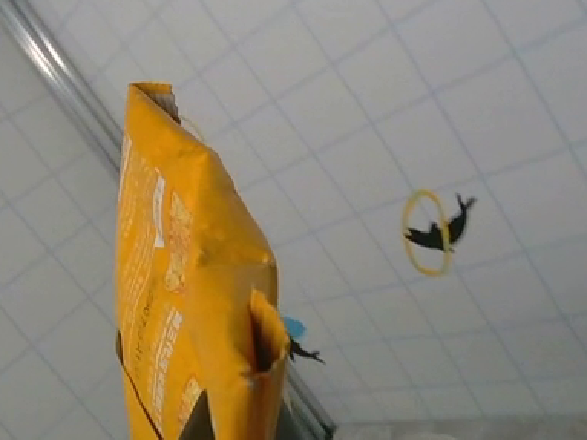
The point at column 100, row 311 is at a depth of 73.6cm.
Measured from the camera, the point at column 406, row 296 is 71.5cm away.
In camera coordinates, the point at column 524, row 341 has a depth of 66.9cm.
Comparing how far the point at column 416, row 295 and the point at column 471, row 154 are from the camera, the nearer is the point at column 471, row 154.
The camera sees the point at column 275, row 342 at a depth of 7.4cm.
Along the camera's viewing axis, the point at column 362, row 31 is 56.1cm out.
